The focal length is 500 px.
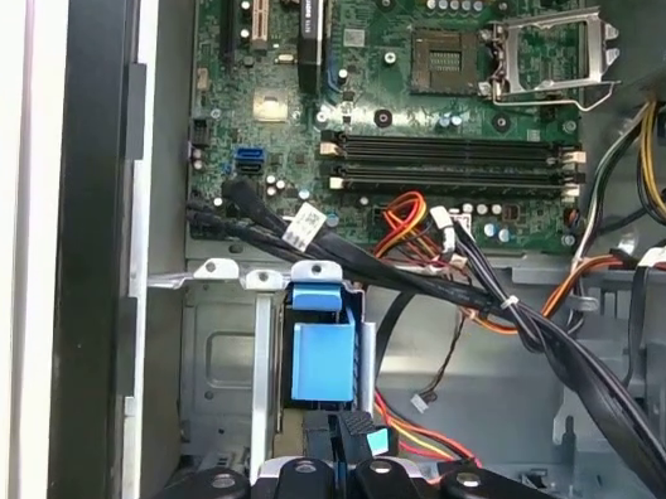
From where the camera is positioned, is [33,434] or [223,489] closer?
[223,489]

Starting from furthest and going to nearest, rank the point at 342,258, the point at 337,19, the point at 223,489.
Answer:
1. the point at 337,19
2. the point at 342,258
3. the point at 223,489

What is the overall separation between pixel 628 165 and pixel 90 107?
0.324m

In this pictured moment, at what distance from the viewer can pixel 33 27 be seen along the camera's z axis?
32.1 centimetres

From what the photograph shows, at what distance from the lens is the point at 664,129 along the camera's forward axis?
1.108 ft

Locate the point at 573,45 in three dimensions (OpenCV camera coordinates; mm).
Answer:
(153, -130, 325)

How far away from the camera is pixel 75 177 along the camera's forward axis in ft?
0.495

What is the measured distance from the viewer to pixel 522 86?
32.1cm

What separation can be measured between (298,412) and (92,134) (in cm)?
11.5

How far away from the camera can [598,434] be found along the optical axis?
278 millimetres

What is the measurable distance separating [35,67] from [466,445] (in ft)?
1.253

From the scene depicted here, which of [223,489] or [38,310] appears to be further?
[38,310]

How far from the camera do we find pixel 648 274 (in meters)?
0.251

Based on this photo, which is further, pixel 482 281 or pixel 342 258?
pixel 482 281

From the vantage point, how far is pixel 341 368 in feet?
0.568

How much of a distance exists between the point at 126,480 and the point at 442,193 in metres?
0.232

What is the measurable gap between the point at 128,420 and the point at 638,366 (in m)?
0.244

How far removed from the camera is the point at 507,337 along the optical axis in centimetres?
33.7

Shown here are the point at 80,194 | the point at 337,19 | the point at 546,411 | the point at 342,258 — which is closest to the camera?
the point at 80,194

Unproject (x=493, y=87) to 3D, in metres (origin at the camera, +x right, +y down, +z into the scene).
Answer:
(0.101, -0.102, 0.318)

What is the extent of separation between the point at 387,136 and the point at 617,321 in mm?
164

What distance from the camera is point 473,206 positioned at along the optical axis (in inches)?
12.40

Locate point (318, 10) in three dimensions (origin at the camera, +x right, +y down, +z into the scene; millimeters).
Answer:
(-7, -119, 246)
